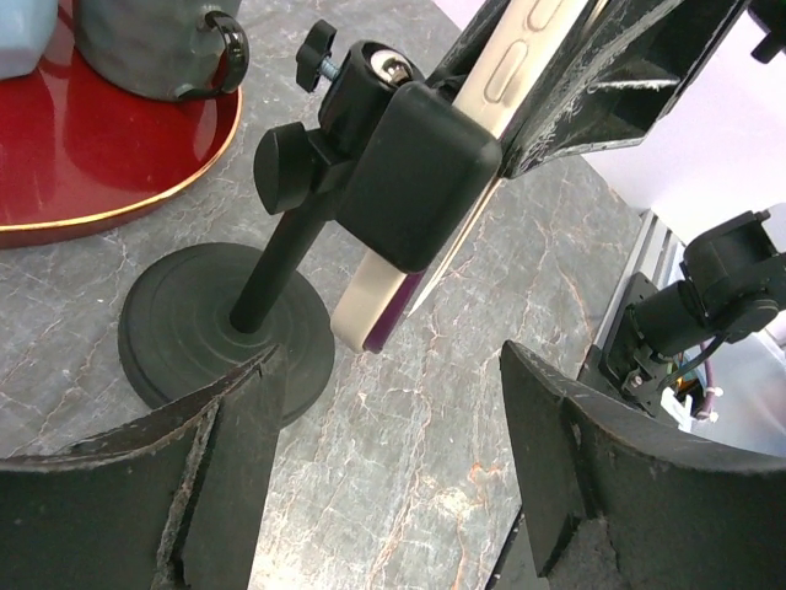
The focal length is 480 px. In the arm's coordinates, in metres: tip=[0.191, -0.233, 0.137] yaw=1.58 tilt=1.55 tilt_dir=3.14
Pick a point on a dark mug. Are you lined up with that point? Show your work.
Dark mug: at (156, 48)
Spot straight below the gripper: (268, 474)
Offset right in the image ≈ -0.121 m
Offset up in the image ≈ 0.211 m
Image right, in the arm's axes = (cos(yaw), sin(yaw)) = (cos(1.58), sin(1.58)) = (-0.009, 1.000)
Image up, in the arm's axes = (-sin(yaw), cos(yaw)) = (-1.000, -0.009)
Move = offset right · image right + offset up · image up = -0.121 · (-0.009, 1.000) + 0.211 · (-1.000, -0.009) = (-0.210, -0.123) m
Target = tip + move = (0.191, -0.233) + (-0.210, -0.123) = (-0.019, -0.356) m
Distance to move = √((-0.210)² + (-0.123)²) = 0.243 m
Lined up (within 0.02 m)? 0.243 ≥ 0.02, so no
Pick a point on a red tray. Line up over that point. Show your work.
Red tray: at (93, 154)
Spot straight below the gripper: (268, 474)
Offset right in the image ≈ -0.133 m
Offset up in the image ≈ 0.155 m
Image right, in the arm's axes = (cos(yaw), sin(yaw)) = (cos(1.58), sin(1.58)) = (-0.009, 1.000)
Image up, in the arm's axes = (-sin(yaw), cos(yaw)) = (-1.000, -0.009)
Move = offset right · image right + offset up · image up = -0.133 · (-0.009, 1.000) + 0.155 · (-1.000, -0.009) = (-0.154, -0.134) m
Target = tip + move = (0.191, -0.233) + (-0.154, -0.134) = (0.037, -0.367) m
Distance to move = √((-0.154)² + (-0.134)²) = 0.204 m
Lined up already (within 0.02 m)? 0.204 ≥ 0.02, so no
